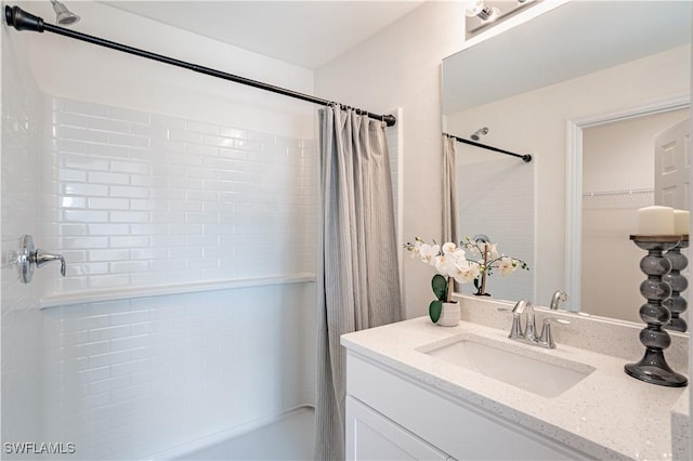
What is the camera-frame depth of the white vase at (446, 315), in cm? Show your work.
Edge pixels: (435, 322), (459, 322)
Actual size across the view ≈ 9.8 cm
Apparent size = 459 - 435 = 24 px
Focal length ≈ 330 px
Distance from the camera = focal length × actual size / apparent size = 330 × 9.8 / 24 = 134.8 cm
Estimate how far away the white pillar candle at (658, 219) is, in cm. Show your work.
Edge pixels: (637, 220), (674, 220)
Actual size across the view ≈ 10.5 cm
Apparent size = 674 - 637 = 37 px
Distance from the camera = focal length × actual size / apparent size = 330 × 10.5 / 37 = 93.6 cm
